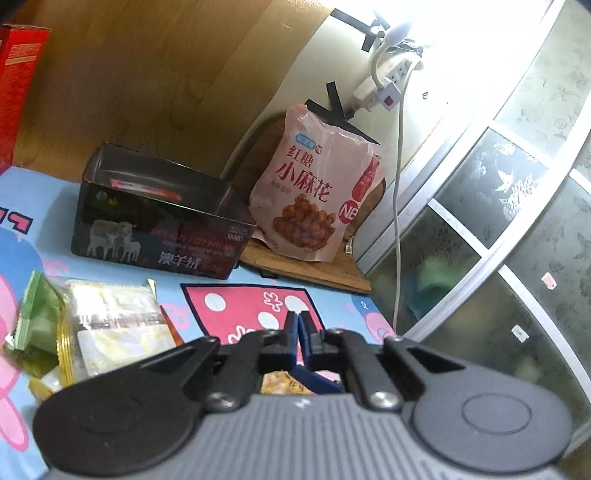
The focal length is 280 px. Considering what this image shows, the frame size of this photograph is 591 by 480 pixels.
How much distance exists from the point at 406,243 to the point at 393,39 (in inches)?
19.04

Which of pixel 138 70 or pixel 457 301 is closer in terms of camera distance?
pixel 138 70

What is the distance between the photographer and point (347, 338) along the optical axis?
10.0 cm

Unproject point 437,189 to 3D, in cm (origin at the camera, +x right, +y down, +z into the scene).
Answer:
(33.2, -15.8, 60.5)

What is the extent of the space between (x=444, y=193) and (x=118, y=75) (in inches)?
27.23

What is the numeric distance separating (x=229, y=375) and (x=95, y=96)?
1.298 feet

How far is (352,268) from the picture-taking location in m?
0.610

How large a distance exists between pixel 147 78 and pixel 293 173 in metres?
0.263

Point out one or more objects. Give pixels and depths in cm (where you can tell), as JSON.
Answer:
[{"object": "large pink snack bag", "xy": [310, 195], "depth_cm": 42.7}, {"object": "dark open box", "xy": [163, 221], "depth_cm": 24.3}, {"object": "green packet", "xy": [37, 314]}]

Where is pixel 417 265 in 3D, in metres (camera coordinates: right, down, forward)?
(0.278, 0.028, 0.626)

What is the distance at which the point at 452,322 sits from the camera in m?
0.503

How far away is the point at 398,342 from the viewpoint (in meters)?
0.092

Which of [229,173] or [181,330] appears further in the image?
[229,173]

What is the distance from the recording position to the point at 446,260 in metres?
0.573

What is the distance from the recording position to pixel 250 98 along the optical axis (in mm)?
347

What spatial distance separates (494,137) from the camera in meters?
0.505

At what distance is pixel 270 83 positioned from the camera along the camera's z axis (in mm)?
339

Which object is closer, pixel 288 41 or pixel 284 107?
pixel 288 41
